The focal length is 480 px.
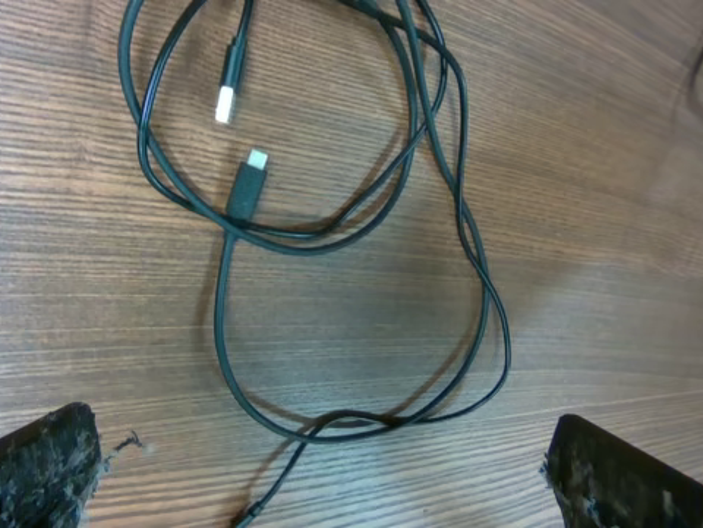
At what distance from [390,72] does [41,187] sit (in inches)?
6.27

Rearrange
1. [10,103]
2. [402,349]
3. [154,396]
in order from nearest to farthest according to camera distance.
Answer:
[10,103], [154,396], [402,349]

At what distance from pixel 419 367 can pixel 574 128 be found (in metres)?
0.179

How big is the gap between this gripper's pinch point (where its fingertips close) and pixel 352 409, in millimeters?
185

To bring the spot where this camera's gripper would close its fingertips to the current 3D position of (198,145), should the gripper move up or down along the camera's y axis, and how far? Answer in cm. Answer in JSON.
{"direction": "up", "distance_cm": 8.3}

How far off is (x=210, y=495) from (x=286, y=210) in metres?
0.151

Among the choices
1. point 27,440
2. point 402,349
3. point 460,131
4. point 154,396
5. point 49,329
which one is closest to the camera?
point 27,440

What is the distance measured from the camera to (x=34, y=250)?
17.3 cm

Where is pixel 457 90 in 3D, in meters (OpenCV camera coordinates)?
(0.056, -0.091, 0.252)

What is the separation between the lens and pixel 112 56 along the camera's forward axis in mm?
170

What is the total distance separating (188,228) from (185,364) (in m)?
0.064

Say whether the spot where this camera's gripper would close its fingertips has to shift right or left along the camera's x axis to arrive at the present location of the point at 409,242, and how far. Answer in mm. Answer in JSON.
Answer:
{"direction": "right", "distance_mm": 37}

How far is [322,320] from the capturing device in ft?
0.811

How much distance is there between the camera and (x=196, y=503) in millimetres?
238

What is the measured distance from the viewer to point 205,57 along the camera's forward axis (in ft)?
0.612

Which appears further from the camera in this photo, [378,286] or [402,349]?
[402,349]

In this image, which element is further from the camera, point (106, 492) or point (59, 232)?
point (106, 492)

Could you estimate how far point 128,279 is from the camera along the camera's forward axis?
0.633 ft

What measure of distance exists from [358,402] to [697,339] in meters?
0.390

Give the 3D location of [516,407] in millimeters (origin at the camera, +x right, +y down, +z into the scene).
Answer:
(120, 105, 353)

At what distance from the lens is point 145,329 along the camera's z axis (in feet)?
0.662

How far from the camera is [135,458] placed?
215 mm

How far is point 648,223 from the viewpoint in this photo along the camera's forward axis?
0.376 m

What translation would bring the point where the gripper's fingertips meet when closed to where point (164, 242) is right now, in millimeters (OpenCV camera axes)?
(-74, -43, 102)

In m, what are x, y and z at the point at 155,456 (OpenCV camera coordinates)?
(-0.093, 0.091, 0.220)

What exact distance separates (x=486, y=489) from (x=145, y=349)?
28.3 centimetres

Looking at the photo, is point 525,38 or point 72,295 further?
point 525,38
